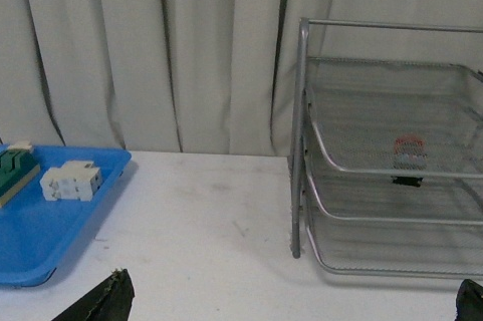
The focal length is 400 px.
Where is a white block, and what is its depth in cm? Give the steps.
Location: (69, 182)
Edges: (41, 179), (101, 181)
Span in pixels = sqrt((101 - 41)**2 + (181 - 179)**2) = 60 px
Real span ~ 8.5 cm
Depth = focal length * real span / span in pixels = 400 * 8.5 / 60 = 56.7 cm
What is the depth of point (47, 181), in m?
0.58
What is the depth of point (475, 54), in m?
0.63
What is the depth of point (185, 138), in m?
0.72
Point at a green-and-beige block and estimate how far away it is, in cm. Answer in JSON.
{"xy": [1, 174], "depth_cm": 60.4}
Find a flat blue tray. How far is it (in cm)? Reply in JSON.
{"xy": [1, 236], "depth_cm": 52.3}
